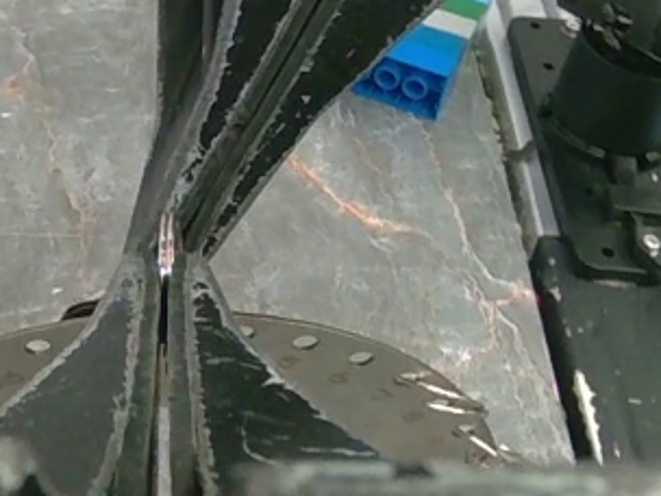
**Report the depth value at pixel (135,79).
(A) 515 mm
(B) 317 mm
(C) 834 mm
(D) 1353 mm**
(A)

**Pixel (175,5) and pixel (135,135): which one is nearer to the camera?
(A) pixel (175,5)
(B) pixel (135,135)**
(A)

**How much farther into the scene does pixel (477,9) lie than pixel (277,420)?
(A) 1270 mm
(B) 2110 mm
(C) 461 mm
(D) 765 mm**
(C)

